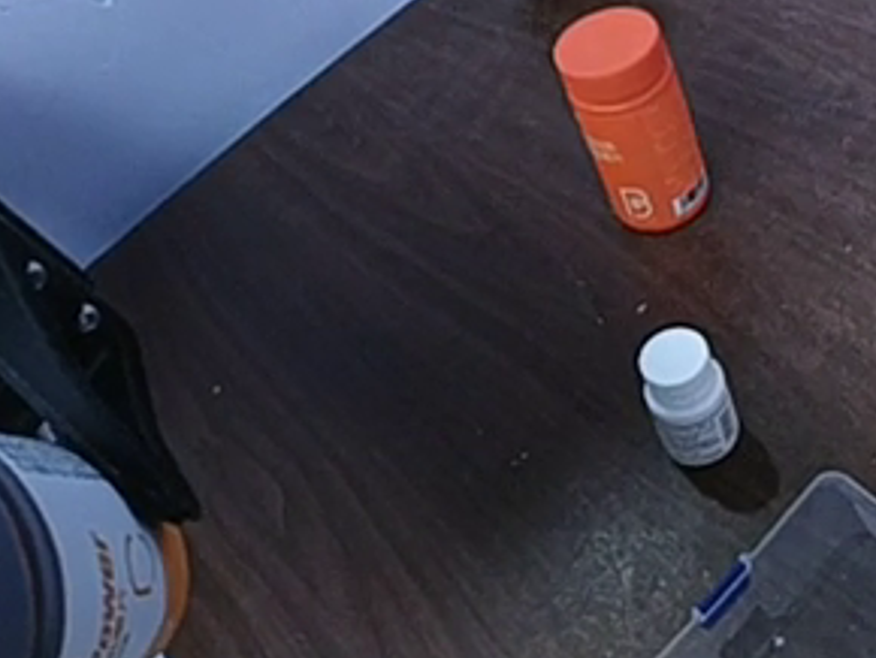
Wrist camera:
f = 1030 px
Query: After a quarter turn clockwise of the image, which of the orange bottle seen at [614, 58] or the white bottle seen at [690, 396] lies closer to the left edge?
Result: the white bottle
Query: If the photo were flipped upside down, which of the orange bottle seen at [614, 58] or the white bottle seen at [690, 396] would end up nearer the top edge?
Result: the white bottle
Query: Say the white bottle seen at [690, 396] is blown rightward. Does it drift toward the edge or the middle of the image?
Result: the edge
